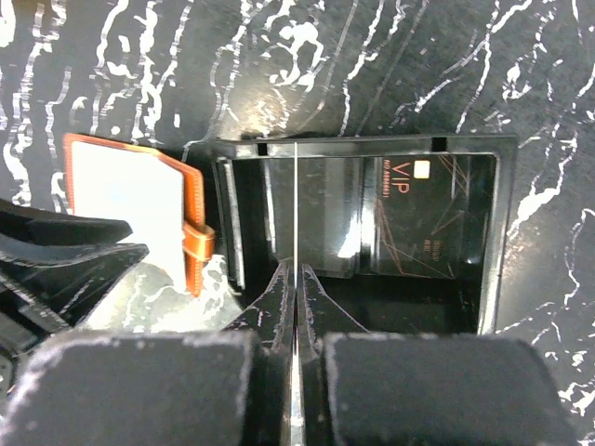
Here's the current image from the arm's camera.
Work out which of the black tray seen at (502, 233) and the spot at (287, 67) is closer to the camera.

the black tray seen at (502, 233)

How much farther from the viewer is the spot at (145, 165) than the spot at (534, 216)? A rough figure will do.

5 cm

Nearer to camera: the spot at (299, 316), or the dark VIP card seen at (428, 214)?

the spot at (299, 316)

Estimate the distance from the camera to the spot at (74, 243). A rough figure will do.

27 cm

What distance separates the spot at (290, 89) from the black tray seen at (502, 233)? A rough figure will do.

17 cm

